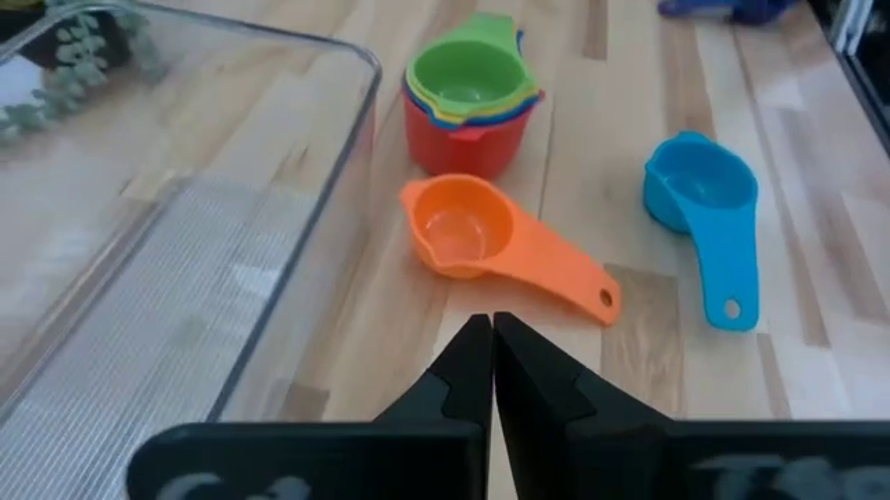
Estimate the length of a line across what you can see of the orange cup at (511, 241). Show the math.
Actual span ~ 11.6 cm
Edge pixels: (404, 208), (604, 270)
Span in pixels = sqrt((604 - 404)**2 + (270 - 208)**2) = 209 px
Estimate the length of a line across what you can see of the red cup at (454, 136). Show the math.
Actual span ~ 6.9 cm
Edge pixels: (407, 130), (517, 144)
Span in pixels = sqrt((517 - 407)**2 + (144 - 130)**2) = 111 px
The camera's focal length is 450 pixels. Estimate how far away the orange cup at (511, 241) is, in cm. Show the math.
Distance from the camera = focal length * actual span / span in pixels = 450 * 11.6 / 209 = 25.0 cm
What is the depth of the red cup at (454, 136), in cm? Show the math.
Distance from the camera = focal length * actual span / span in pixels = 450 * 6.9 / 111 = 28.0 cm
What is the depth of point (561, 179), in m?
0.310
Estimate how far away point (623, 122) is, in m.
0.353
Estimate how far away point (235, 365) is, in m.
0.219
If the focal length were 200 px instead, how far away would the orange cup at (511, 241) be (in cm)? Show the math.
Distance from the camera = focal length * actual span / span in pixels = 200 * 11.6 / 209 = 11.1 cm
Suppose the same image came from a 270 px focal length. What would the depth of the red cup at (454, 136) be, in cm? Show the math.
Distance from the camera = focal length * actual span / span in pixels = 270 * 6.9 / 111 = 16.8 cm
